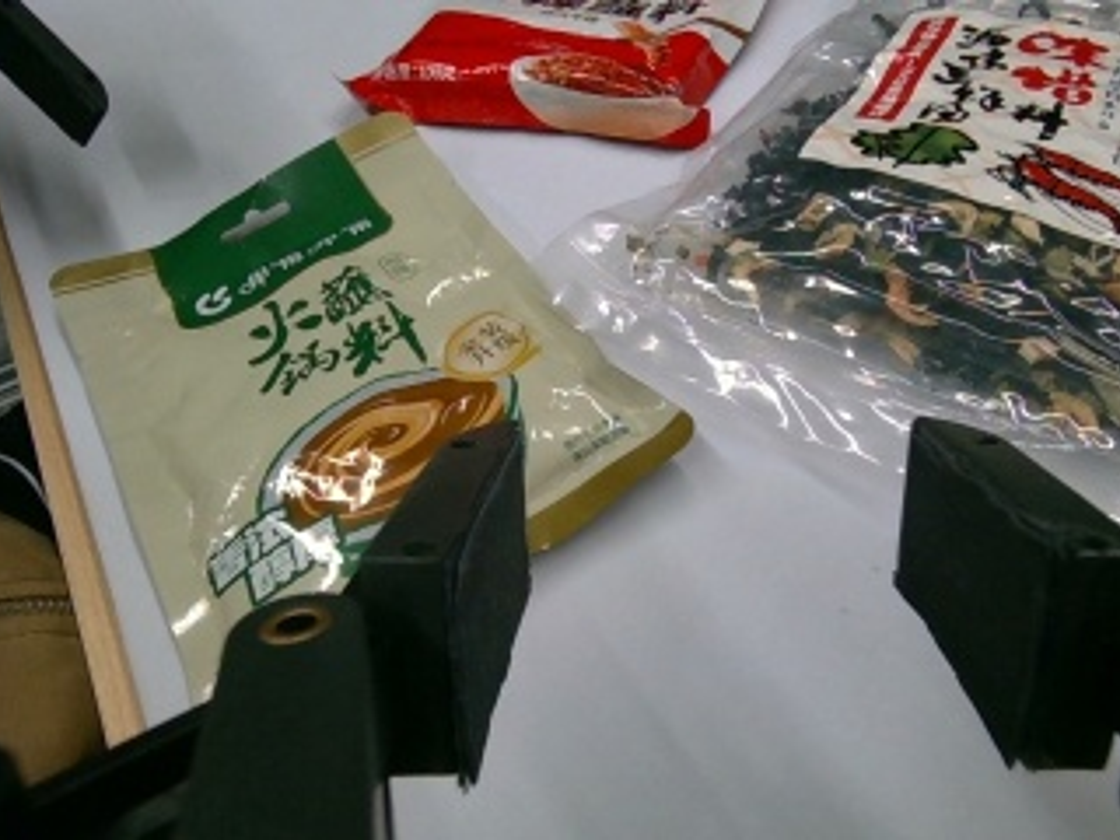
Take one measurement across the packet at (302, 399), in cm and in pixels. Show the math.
Physical span ≈ 12.8 cm
Edges: (117, 479), (545, 296)
Span in the image = √((545 - 117)² + (479 - 296)²) = 465 px
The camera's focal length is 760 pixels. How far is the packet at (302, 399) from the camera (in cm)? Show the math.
Depth = focal length · physical span / span in the image = 760 · 12.8 / 465 = 20.9 cm
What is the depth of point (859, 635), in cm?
16.9
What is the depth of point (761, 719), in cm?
16.0
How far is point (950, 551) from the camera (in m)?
0.089
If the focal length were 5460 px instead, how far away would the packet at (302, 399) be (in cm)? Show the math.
Depth = focal length · physical span / span in the image = 5460 · 12.8 / 465 = 150.3 cm
